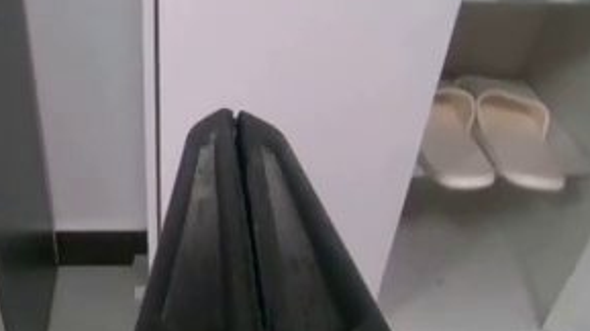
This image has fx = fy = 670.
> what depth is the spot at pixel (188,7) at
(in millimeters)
524 mm
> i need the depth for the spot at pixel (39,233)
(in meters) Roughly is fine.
0.87 m
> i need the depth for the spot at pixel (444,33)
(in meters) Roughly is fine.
0.58 m
